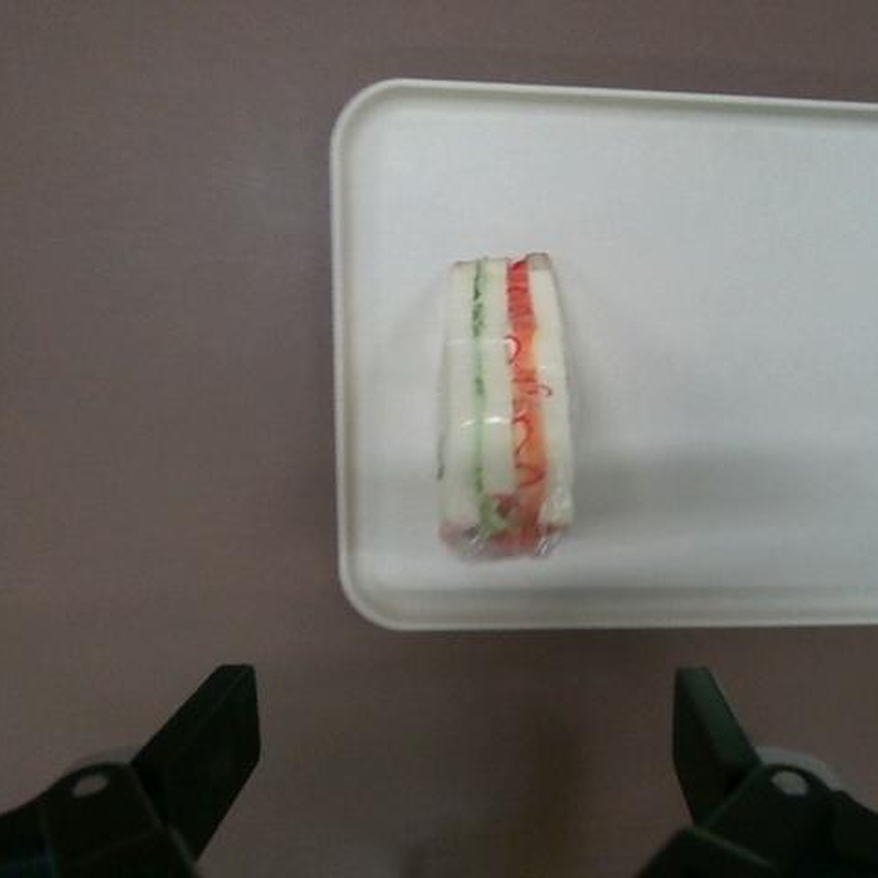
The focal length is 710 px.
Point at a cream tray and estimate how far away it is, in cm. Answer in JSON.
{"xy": [813, 348], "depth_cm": 36.3}
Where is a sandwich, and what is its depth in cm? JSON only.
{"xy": [507, 406], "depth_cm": 28.5}
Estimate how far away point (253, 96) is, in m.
0.33
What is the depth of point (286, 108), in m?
0.33
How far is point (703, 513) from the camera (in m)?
0.38
